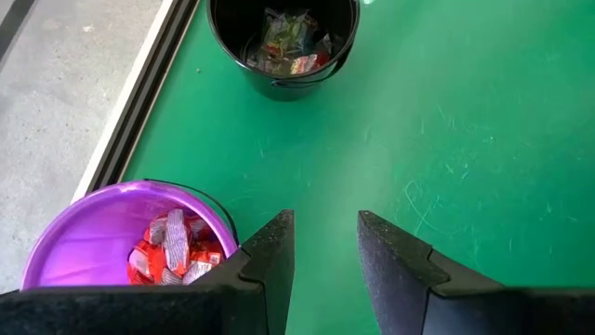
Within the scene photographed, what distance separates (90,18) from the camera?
4.086 ft

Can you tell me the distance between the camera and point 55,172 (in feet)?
3.833

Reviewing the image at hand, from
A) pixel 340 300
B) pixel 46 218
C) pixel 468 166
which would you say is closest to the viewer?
pixel 340 300

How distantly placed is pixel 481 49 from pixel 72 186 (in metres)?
1.384

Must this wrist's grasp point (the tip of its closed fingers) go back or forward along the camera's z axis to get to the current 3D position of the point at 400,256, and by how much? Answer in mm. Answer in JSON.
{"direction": "back", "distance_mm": 38}

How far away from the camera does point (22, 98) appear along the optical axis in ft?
3.937

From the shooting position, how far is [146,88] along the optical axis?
37.2 cm

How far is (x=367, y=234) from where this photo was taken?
93 millimetres

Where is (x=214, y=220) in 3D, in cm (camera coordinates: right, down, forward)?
(-6.8, 3.9, 24.0)

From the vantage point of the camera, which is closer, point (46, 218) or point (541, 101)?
point (541, 101)

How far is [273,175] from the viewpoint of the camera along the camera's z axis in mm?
381

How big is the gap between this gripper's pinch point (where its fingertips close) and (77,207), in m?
0.225

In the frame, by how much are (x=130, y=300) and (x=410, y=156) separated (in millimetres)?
393

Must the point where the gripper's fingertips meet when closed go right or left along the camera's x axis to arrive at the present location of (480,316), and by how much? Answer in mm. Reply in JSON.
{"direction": "right", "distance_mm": 17}

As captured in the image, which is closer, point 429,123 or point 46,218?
point 429,123

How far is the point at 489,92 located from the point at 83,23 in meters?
1.518

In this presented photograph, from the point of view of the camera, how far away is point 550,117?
0.406 meters

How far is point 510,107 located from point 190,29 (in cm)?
44.5

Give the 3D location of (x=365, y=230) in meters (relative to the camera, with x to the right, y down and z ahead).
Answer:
(0.021, 0.019, 0.095)

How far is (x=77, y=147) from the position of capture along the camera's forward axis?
3.874 ft

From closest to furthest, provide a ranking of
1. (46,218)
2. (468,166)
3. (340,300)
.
(340,300) < (468,166) < (46,218)

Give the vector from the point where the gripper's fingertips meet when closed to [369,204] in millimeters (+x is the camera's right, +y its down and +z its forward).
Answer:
(78, 23, 273)

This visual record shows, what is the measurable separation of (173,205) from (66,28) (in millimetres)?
1405

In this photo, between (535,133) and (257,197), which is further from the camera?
(535,133)

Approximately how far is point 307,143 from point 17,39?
1.527m

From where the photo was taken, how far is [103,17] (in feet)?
4.091

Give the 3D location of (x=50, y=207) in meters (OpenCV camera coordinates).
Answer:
(-0.965, 0.140, 1.152)
